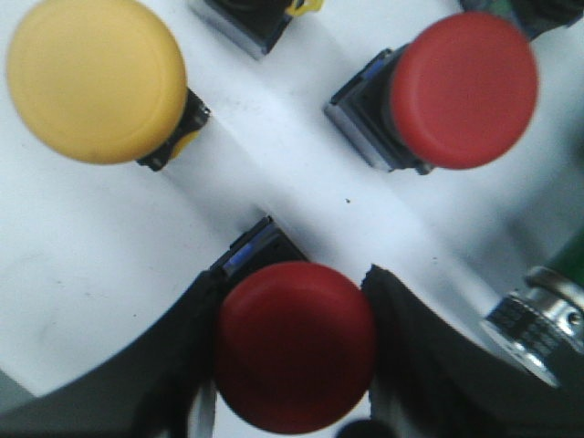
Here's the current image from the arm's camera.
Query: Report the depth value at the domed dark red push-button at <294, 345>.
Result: The depth is 101mm.
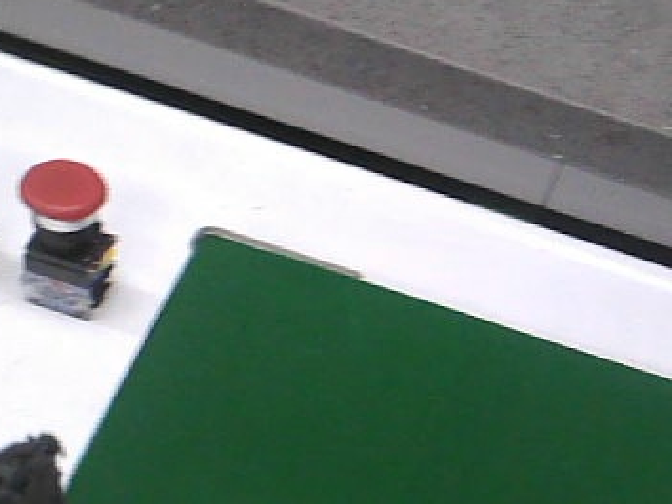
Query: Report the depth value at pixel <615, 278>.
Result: The depth is 567mm.
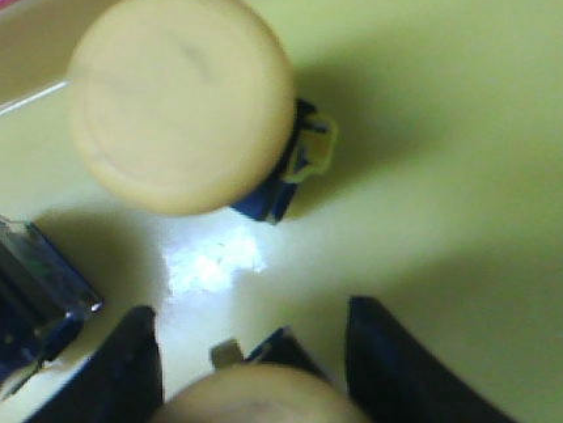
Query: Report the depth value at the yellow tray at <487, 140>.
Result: The depth is 173mm.
